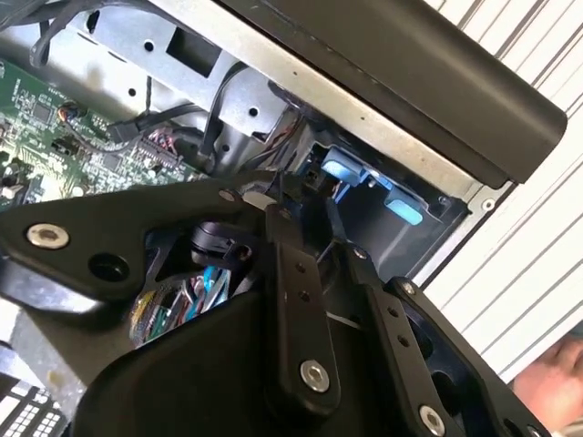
I want the depth gap: how far behind the spot at pixel (425, 248) is the spot at pixel (116, 80)?
(a) 0.245 m
(b) 0.051 m
(c) 0.534 m
(d) 0.112 m
-> d
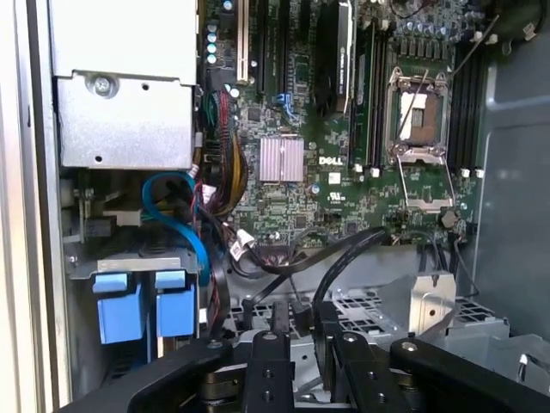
I want the depth gap: how far behind the spot at pixel (176, 38) is the spot at pixel (399, 304)?
(a) 0.267 m
(b) 0.468 m
(c) 0.087 m
(d) 0.153 m
-> d
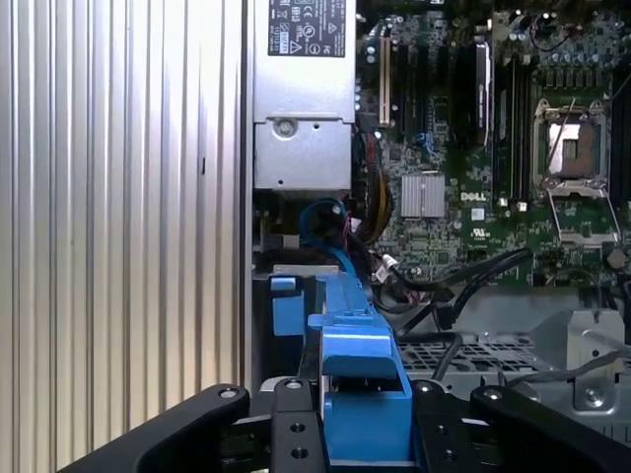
I want the depth gap: how far behind the spot at pixel (226, 411) is the spot at pixel (498, 327)?
(a) 0.316 m
(b) 0.564 m
-> a
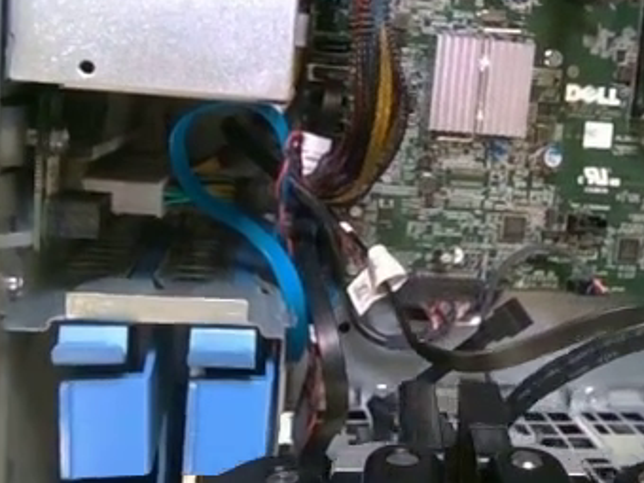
I want the depth gap: how far behind the spot at pixel (44, 434) is the spot at pixel (635, 182)?
(a) 0.098 m
(b) 0.194 m
-> a
